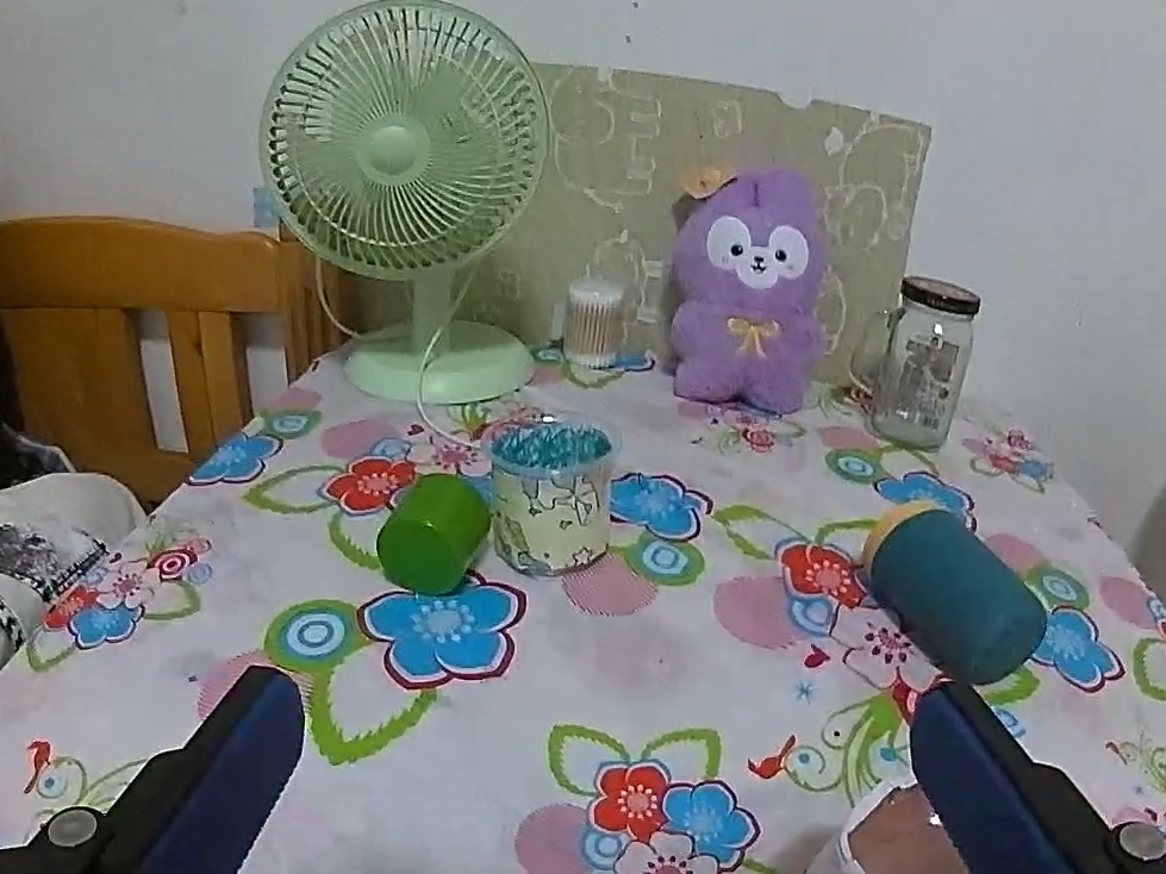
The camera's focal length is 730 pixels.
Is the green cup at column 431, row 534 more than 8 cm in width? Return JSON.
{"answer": false}

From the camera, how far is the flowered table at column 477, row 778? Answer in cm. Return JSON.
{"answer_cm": 28.1}

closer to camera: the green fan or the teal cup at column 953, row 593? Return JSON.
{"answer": "teal cup"}

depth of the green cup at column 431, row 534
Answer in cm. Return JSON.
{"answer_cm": 36.3}

